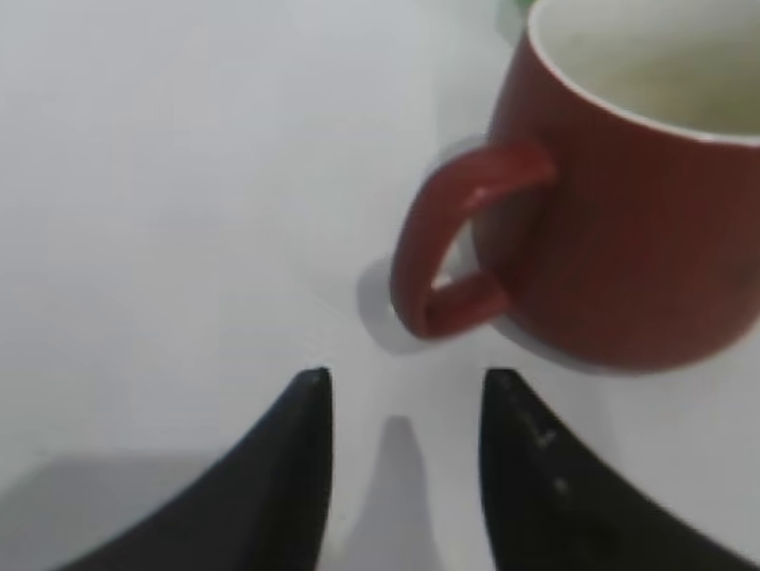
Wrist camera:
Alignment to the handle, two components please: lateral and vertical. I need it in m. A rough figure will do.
right by 0.02, up by 0.03
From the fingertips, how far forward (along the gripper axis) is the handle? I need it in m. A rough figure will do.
0.05
